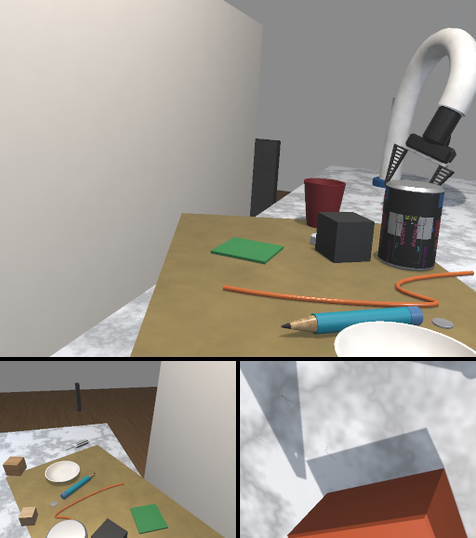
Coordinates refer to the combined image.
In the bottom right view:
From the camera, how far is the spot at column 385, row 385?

The spot at column 385, row 385 sits about 12.3 cm away.

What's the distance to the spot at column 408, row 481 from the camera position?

12.6 cm from the camera.

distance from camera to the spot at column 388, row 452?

I'd estimate 13.2 cm.

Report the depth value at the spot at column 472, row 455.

Close to 11.9 cm.

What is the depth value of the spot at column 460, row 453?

Roughly 12.1 cm.

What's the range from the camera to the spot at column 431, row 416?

Close to 12.0 cm.

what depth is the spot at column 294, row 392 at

Around 13.9 cm.

